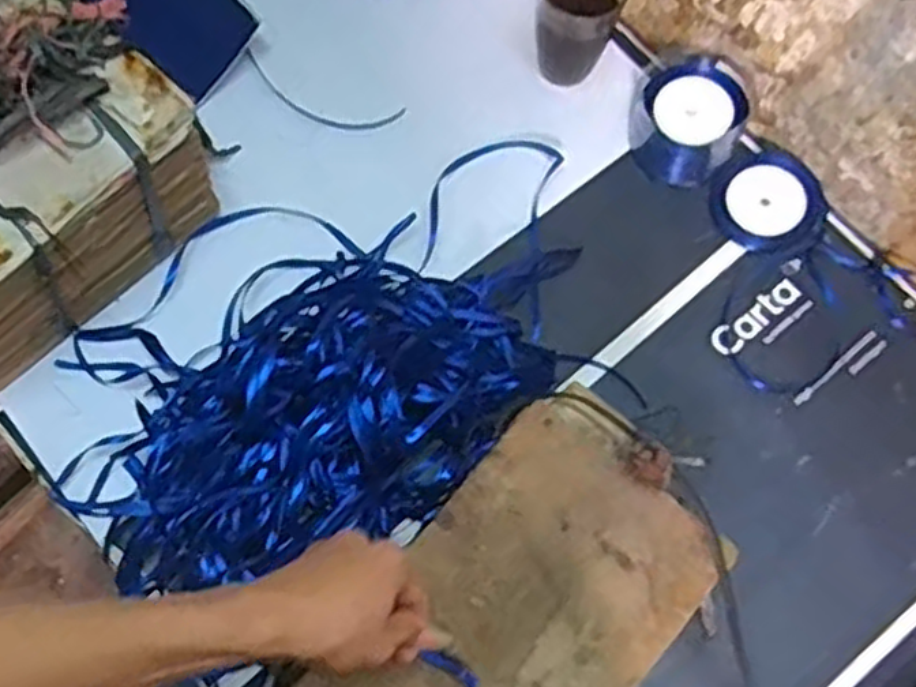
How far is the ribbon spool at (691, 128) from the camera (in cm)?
71.1
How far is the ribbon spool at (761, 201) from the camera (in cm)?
72.2
